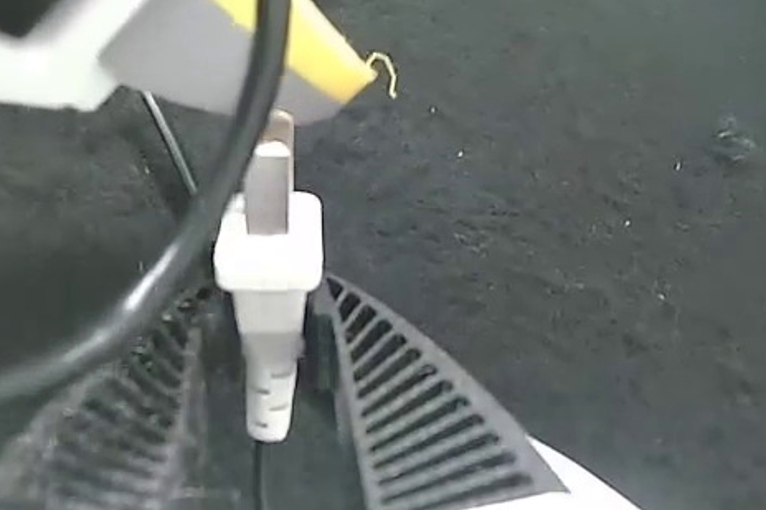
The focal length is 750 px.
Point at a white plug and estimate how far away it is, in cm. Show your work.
Pixel: (268, 245)
Opposite edges: (217, 277), (321, 277)
Size in the image = 321 - 217 = 104 px
Physical size ≈ 1.5 cm
Depth = focal length · physical size / size in the image = 750 · 1.5 / 104 = 10.8 cm
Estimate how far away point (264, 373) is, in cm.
12.9
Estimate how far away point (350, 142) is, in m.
0.228
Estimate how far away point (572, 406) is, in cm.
20.0
